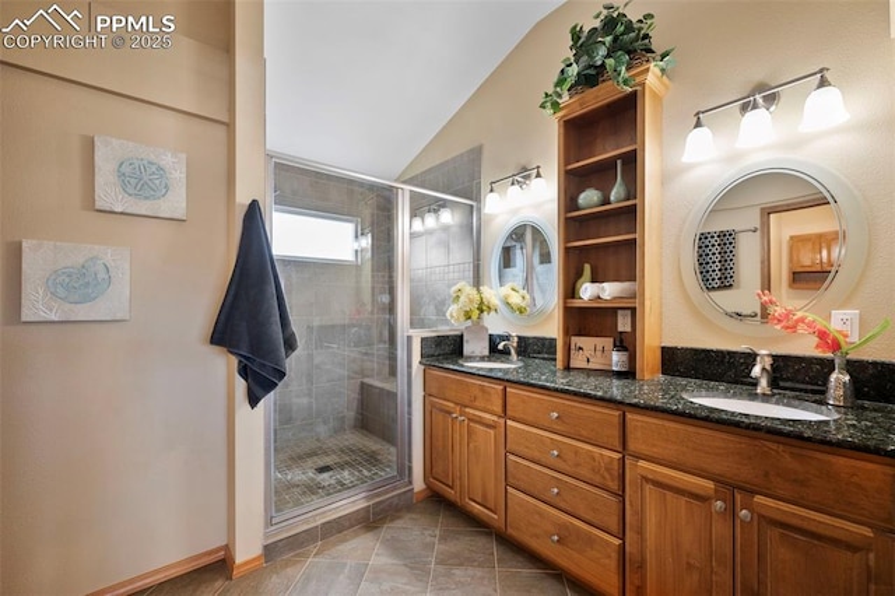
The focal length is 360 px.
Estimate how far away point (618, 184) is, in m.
1.97
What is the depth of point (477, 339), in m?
2.55
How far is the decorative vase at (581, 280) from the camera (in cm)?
214.1
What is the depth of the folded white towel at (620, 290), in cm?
193.7
